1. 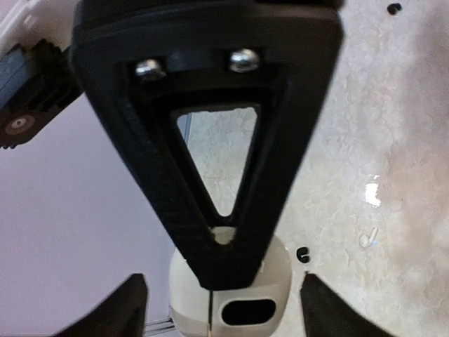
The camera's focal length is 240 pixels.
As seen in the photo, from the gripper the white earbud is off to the right.
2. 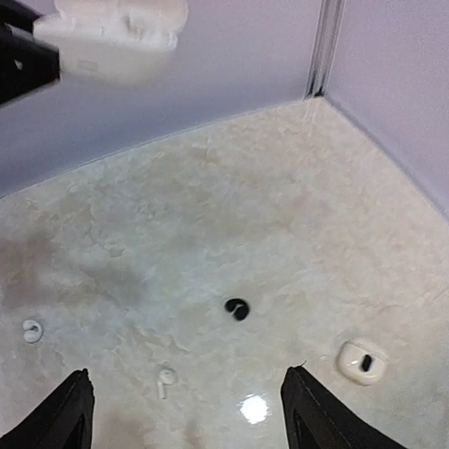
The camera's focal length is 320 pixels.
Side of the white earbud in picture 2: left.
